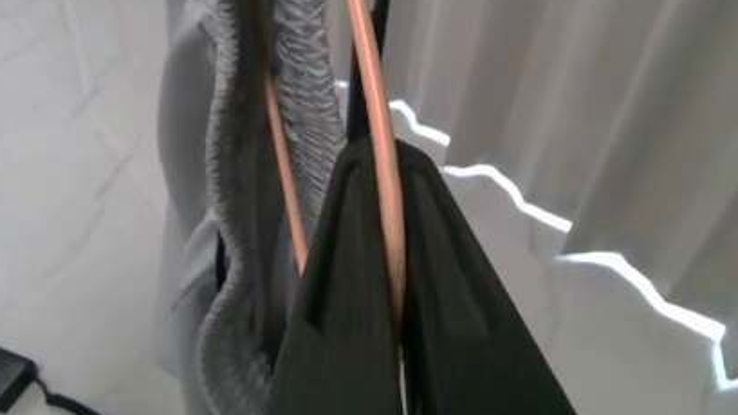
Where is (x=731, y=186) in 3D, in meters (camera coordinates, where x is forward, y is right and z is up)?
(1.210, 0.724, 0.043)

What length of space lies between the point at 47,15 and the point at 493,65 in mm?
1823

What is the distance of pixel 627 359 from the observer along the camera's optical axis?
4.400ft

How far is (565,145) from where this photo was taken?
1.489m

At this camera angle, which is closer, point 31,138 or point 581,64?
point 581,64

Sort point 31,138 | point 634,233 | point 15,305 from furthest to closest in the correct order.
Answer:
point 31,138, point 634,233, point 15,305

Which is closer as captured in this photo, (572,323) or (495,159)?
(572,323)

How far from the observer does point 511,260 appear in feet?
4.991

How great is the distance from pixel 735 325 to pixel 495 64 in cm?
80.9

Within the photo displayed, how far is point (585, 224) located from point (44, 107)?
165.3 cm

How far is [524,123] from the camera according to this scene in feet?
5.178

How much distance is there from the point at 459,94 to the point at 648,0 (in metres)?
0.555

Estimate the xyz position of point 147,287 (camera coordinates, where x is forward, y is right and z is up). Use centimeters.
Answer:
(134.3, -51.8, -18.7)

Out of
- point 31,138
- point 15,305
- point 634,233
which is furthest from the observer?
point 31,138

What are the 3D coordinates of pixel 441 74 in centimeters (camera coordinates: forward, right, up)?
(171.9, 20.9, 39.0)

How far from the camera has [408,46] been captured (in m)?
1.800

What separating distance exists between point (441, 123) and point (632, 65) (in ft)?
2.095

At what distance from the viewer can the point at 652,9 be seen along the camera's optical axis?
3.882ft

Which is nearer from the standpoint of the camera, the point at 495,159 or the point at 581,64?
the point at 581,64

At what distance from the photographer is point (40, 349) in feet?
3.947

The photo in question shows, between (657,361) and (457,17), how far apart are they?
963 millimetres

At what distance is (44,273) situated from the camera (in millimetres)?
1343

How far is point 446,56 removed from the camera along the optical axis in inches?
65.34
